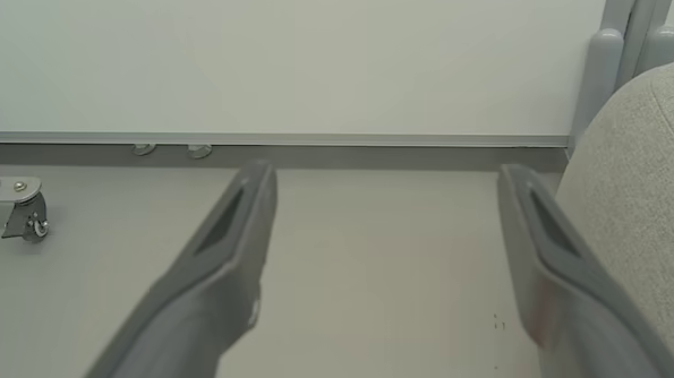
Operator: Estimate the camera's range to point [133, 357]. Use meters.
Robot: about 0.073m
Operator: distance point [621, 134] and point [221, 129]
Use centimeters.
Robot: about 54.3cm
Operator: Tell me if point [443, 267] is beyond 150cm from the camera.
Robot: nope
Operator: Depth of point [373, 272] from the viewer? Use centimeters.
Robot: about 67.7cm
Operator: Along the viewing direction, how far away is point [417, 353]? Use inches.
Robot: about 23.3in
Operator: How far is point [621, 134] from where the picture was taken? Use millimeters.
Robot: about 374mm
